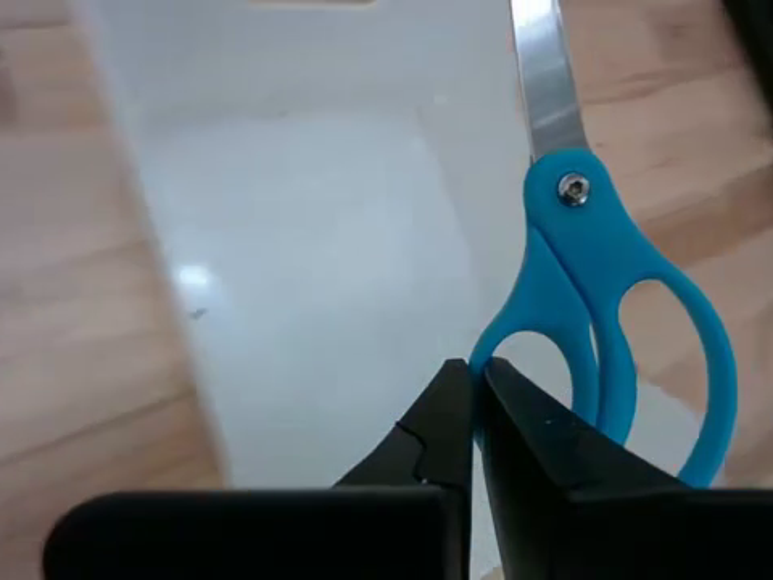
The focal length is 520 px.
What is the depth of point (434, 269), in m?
0.23
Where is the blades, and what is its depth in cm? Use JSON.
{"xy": [546, 81], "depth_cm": 10.6}
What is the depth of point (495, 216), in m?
0.25
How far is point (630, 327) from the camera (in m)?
0.28
